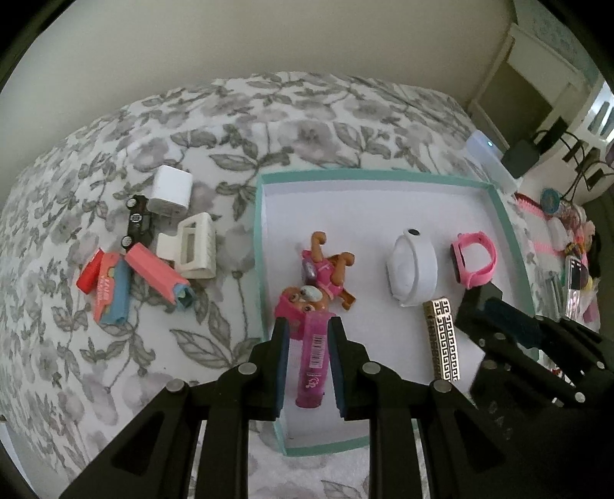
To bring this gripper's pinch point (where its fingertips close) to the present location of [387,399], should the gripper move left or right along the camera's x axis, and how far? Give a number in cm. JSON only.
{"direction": "right", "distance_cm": 2.6}

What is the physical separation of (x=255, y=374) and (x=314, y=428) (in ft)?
0.424

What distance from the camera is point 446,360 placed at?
16.5 cm

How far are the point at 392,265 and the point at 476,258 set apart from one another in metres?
0.121

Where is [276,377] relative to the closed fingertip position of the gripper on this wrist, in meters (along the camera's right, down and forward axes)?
(-0.010, 0.006, -0.054)

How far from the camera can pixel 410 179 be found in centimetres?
22.0

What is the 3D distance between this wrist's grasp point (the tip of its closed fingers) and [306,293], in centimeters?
3.1

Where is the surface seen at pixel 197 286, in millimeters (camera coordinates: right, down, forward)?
(-96, 20, 192)

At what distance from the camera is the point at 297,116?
268mm

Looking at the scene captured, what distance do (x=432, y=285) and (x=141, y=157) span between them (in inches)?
14.13

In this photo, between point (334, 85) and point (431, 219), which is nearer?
point (431, 219)

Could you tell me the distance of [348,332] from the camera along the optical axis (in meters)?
0.185

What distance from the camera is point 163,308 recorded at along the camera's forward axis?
0.602 feet

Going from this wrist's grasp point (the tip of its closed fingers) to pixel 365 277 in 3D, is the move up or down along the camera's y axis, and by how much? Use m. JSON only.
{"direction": "up", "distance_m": 0.023}

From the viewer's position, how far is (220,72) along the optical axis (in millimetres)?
314

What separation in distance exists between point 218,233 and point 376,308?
158 millimetres

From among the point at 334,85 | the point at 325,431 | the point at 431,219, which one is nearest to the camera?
the point at 325,431

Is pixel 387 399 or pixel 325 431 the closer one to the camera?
pixel 387 399

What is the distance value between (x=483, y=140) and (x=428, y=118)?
0.101 metres

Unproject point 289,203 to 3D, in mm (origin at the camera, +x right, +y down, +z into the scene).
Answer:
(-16, -57, 220)

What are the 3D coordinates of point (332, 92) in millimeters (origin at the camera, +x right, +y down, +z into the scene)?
(42, -268, 296)

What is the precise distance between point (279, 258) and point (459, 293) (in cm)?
18.1

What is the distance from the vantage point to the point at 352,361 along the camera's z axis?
3.34 inches

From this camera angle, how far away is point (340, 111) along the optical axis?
0.914 feet

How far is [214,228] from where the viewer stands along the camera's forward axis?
0.203 meters

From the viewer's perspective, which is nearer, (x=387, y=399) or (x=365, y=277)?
(x=387, y=399)

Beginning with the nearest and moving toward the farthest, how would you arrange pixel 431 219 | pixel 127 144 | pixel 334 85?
pixel 431 219 → pixel 127 144 → pixel 334 85
